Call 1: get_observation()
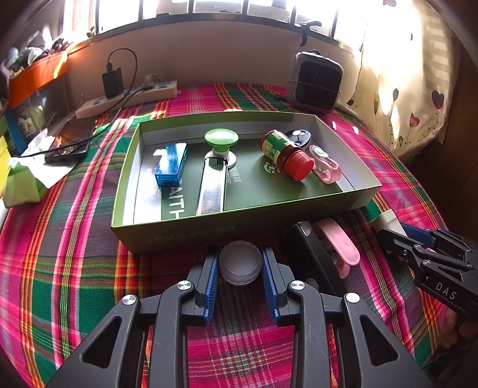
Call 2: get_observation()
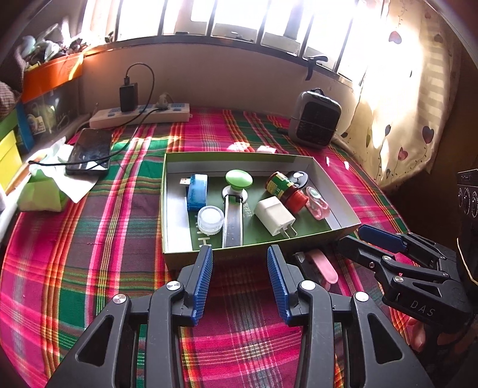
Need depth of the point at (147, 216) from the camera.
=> The depth is 195 millimeters.
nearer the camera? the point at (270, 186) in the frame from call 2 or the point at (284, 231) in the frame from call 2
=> The point at (284, 231) in the frame from call 2, it seems.
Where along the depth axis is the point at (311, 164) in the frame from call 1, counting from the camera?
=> That's 173 millimeters.
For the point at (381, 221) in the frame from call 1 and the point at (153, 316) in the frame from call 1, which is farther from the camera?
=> The point at (381, 221) in the frame from call 1 is deeper.
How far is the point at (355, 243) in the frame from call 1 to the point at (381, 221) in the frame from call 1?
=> 37 millimeters or so.
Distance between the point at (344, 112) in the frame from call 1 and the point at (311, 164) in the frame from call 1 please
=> About 399 millimeters apart.
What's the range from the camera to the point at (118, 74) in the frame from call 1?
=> 272 millimeters from the camera.
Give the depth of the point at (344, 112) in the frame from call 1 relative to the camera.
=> It's roughly 416 millimeters from the lens.
